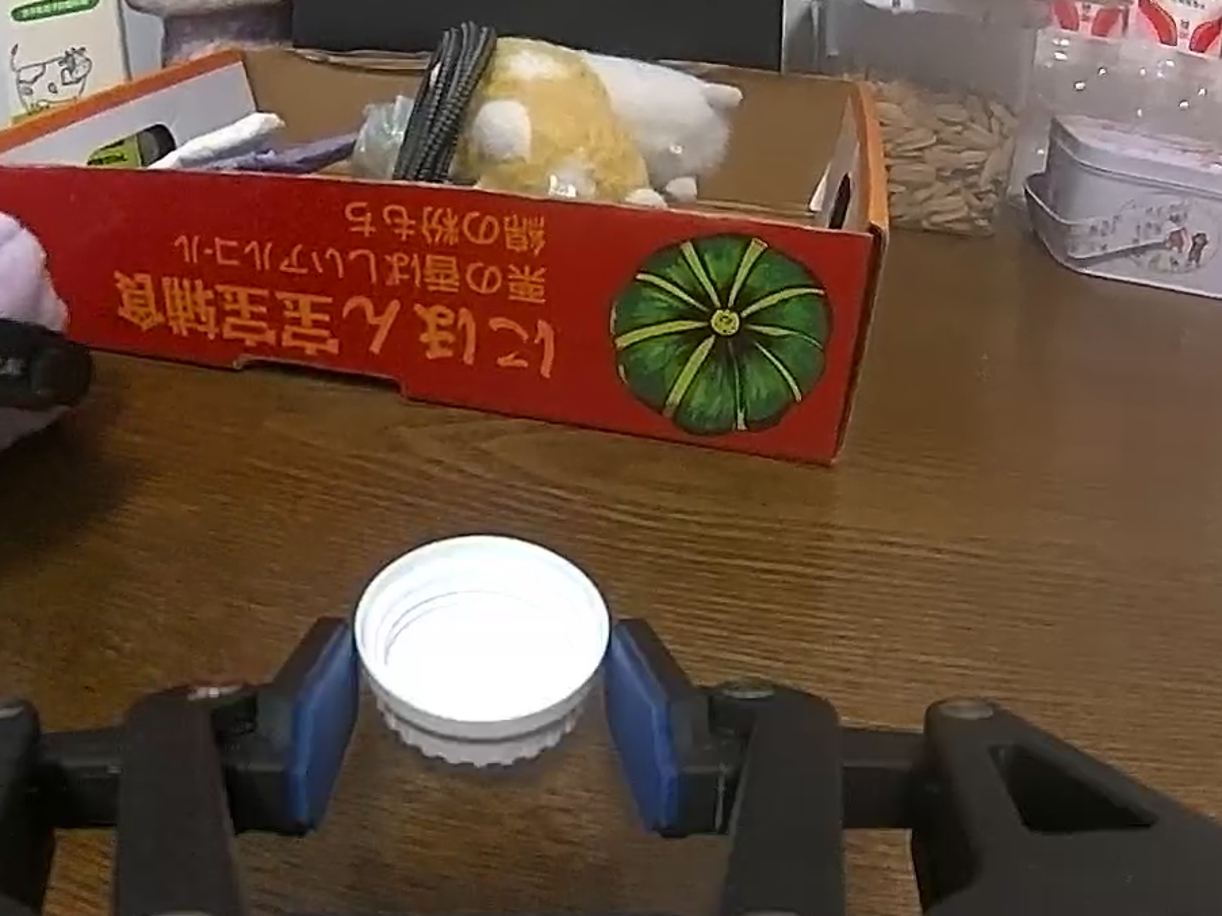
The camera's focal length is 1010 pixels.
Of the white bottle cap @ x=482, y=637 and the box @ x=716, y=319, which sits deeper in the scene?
box
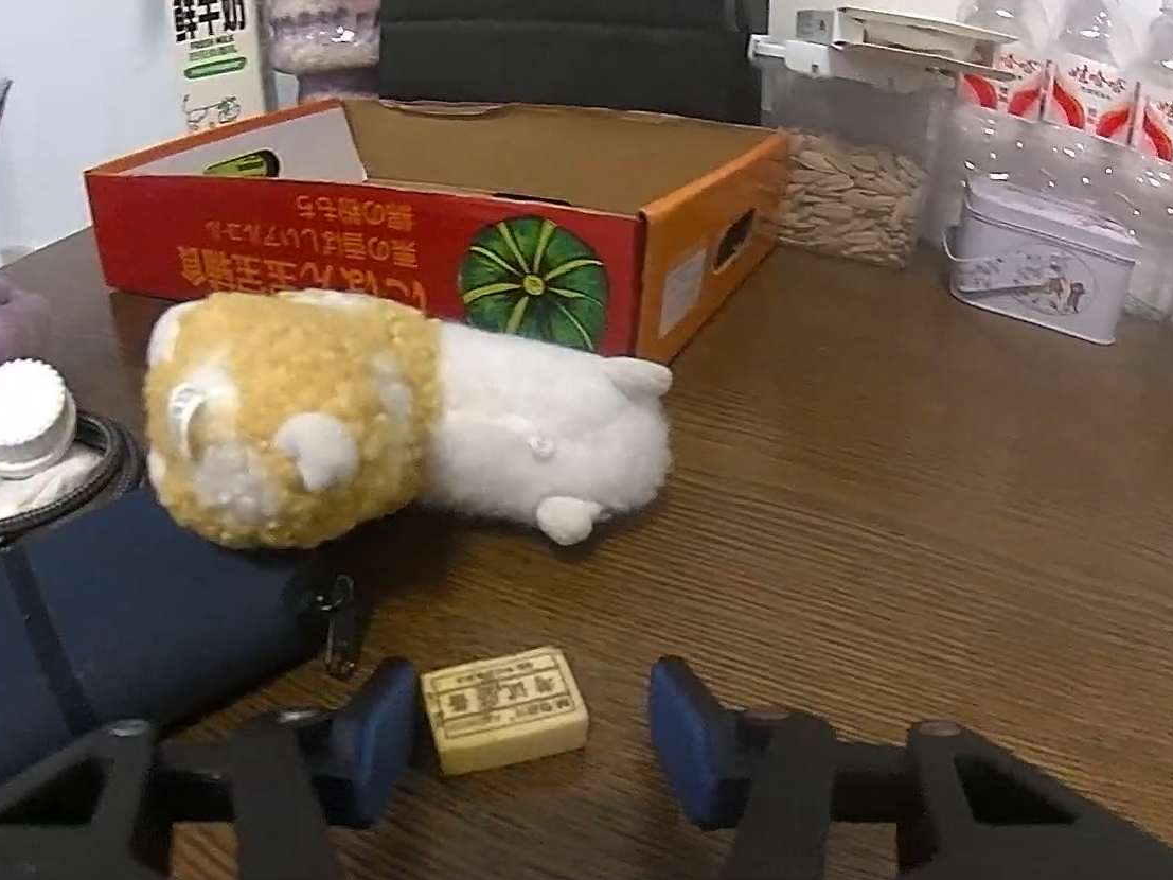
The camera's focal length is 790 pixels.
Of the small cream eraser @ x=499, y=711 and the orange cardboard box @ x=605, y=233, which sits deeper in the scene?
orange cardboard box
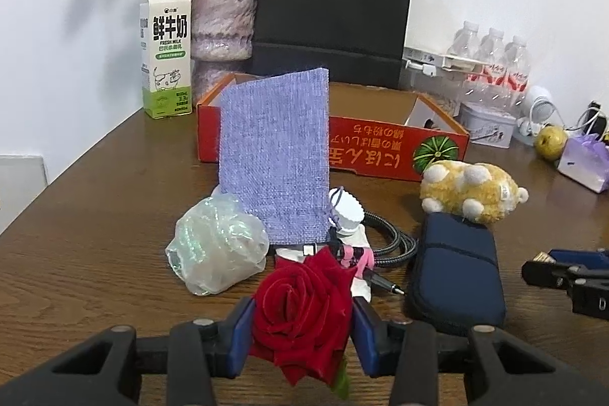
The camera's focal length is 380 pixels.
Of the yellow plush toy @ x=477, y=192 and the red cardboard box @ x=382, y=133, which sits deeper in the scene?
red cardboard box
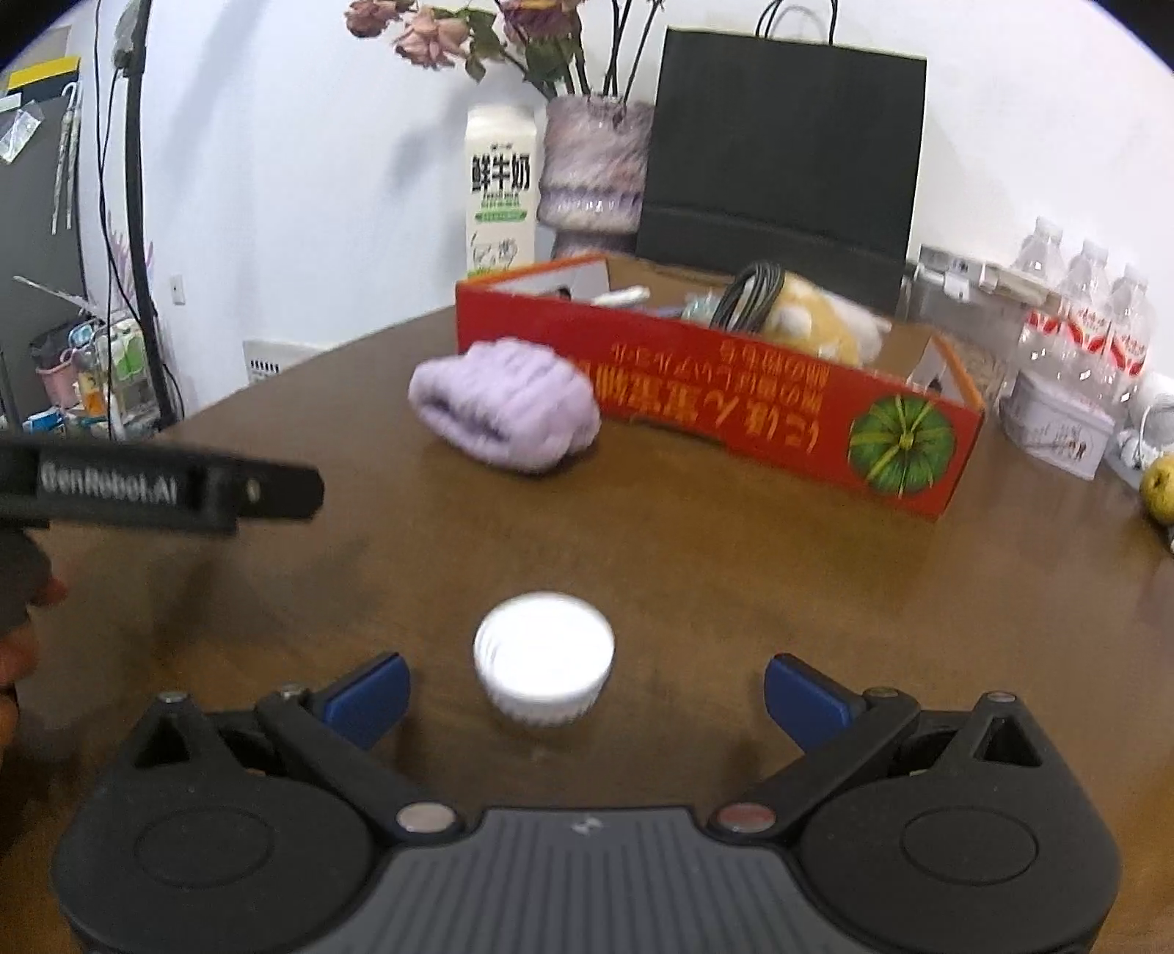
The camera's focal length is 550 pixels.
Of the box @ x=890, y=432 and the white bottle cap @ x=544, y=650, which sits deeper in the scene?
box
